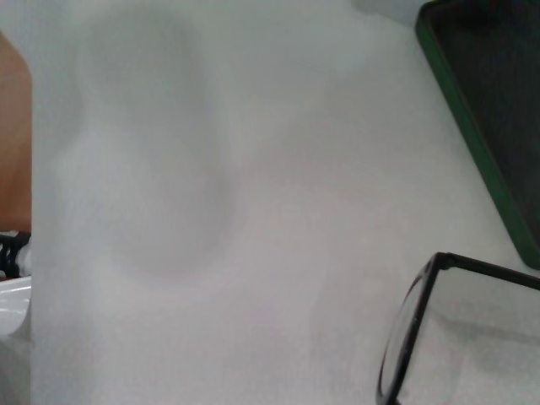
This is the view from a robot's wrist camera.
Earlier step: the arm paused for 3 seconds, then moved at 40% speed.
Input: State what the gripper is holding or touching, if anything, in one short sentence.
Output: No gripper is clearly visible, and nothing can be seen being held.
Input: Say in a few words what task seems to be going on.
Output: Unclear; possibly handling objects on a table
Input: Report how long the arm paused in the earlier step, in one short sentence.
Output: The arm paused for 3 seconds.
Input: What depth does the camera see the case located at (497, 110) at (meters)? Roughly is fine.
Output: Approx. 0.30 m
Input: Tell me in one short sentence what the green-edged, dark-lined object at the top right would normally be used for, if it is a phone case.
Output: A phone case is normally used to protect a phone from knocks and scratches.
